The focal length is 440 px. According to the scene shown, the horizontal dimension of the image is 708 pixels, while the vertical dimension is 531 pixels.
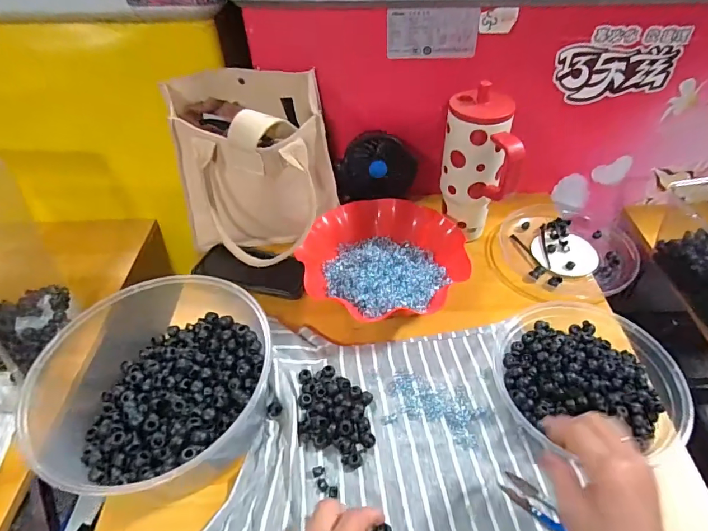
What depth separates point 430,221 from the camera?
2.153 ft

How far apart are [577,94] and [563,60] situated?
0.063 metres

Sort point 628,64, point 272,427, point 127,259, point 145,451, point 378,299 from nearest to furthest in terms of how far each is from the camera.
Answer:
point 145,451, point 272,427, point 378,299, point 628,64, point 127,259

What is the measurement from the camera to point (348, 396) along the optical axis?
50.0cm

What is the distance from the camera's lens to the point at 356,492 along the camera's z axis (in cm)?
43.7

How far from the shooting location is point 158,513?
45.1 cm

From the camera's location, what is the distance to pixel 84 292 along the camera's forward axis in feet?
2.182

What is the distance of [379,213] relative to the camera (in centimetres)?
66.8

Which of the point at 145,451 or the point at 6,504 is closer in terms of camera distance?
the point at 145,451

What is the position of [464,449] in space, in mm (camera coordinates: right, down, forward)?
(118, 194, 461)

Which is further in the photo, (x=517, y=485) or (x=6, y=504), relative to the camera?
(x=6, y=504)

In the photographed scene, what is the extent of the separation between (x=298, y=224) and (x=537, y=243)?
0.371m

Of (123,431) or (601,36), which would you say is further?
(601,36)

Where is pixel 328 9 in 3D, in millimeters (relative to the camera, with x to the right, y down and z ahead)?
(-31, -338, 584)

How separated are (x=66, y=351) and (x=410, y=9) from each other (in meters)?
0.642

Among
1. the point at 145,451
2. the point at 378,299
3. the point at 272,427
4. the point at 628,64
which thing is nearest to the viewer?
the point at 145,451

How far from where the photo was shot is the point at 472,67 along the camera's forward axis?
63.4 cm

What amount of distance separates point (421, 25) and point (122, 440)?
606 mm

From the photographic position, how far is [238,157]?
52.8cm

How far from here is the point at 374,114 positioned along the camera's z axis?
69.2 centimetres

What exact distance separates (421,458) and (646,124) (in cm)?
64.1

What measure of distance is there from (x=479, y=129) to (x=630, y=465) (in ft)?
1.335

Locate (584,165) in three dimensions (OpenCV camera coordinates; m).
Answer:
(0.407, -0.176, 0.747)
